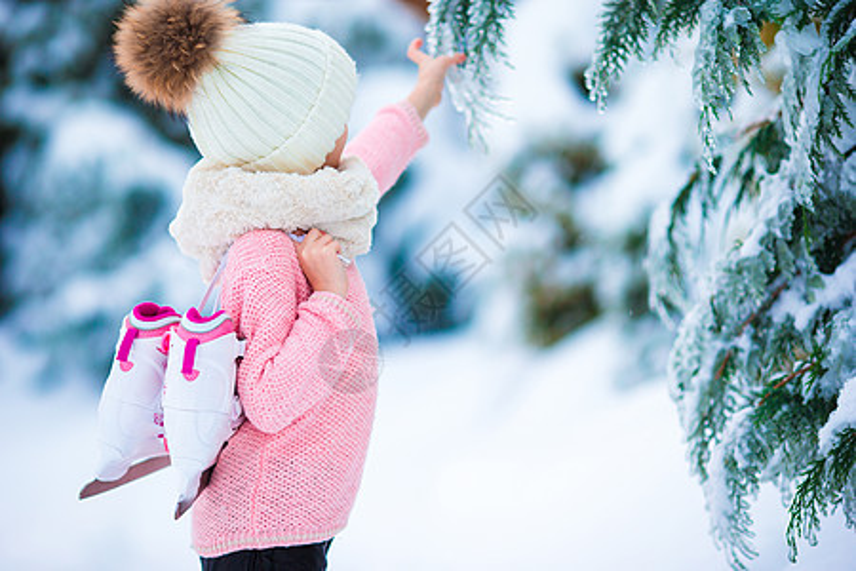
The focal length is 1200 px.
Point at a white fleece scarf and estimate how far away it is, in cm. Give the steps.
Position in the image: (272, 208)
Opposite edges: (175, 216), (379, 196)
Apparent span = √((379 - 175)² + (216 - 196)²) = 205 px
Physical span ≈ 22.1 cm
Depth = focal length · physical span / apparent span = 1200 · 22.1 / 205 = 129.4 cm
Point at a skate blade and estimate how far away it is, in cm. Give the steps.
Position in the image: (126, 478)
Opposite edges: (78, 495), (168, 459)
Apparent span = √((168 - 78)² + (495 - 459)²) = 97 px
Physical span ≈ 11.0 cm
Depth = focal length · physical span / apparent span = 1200 · 11.0 / 97 = 136.1 cm
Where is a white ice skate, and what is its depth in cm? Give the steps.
Position in the image: (200, 396)
Opposite edges: (179, 516), (210, 316)
Apparent span = √((210 - 179)² + (516 - 316)²) = 202 px
Physical span ≈ 20.4 cm
Depth = focal length · physical span / apparent span = 1200 · 20.4 / 202 = 121.2 cm
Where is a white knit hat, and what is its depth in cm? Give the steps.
Position in the image: (272, 99)
Opposite edges: (194, 139), (349, 58)
Apparent span = √((349 - 194)² + (139 - 58)²) = 175 px
Physical span ≈ 18.8 cm
Depth = focal length · physical span / apparent span = 1200 · 18.8 / 175 = 128.9 cm
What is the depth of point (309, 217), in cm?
131.3
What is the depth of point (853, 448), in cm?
120.8
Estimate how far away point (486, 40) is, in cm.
142.6
